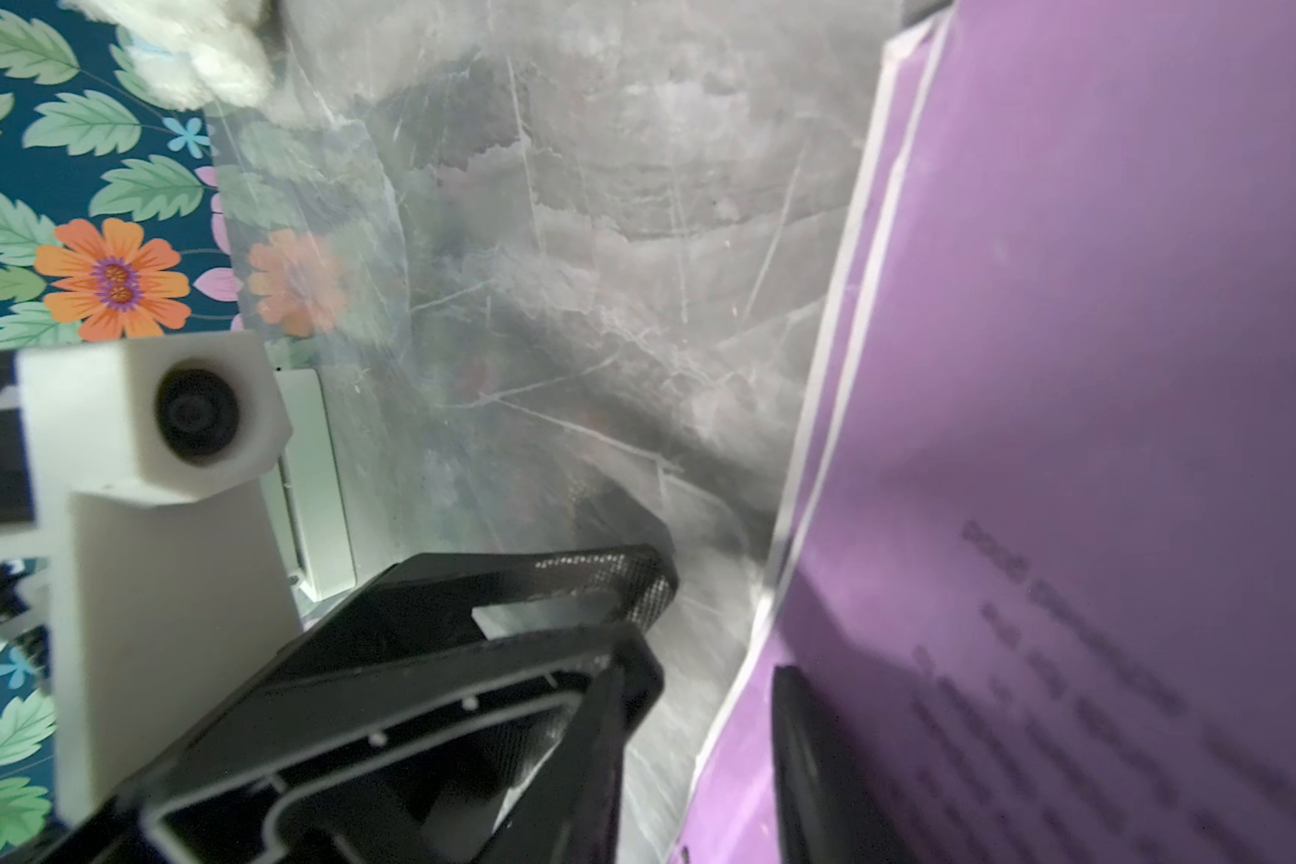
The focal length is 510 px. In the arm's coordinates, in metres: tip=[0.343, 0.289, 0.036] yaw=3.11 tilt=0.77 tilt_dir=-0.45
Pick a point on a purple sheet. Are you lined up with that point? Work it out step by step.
Purple sheet: at (1113, 359)
Where the gripper would land if lowered straight down: (762, 631)
Error right in the image ≈ 0.053 m
Error up in the image ≈ 0.061 m
Image right, in the arm's axes = (cos(yaw), sin(yaw)) = (cos(3.11), sin(3.11)) = (-1.000, 0.032)
Image up, in the arm's axes = (-sin(yaw), cos(yaw)) = (-0.032, -1.000)
Move = error right × image right + error up × image up = 0.053 × (-1.000, 0.032) + 0.061 × (-0.032, -1.000) = (-0.055, -0.059) m
New position = tip + move = (0.343, 0.289) + (-0.055, -0.059) = (0.288, 0.230) m
Distance to move = √((-0.055)² + (-0.059)²) = 0.081 m
Lined up (within 0.02 m)? 0.081 ≥ 0.02, so no
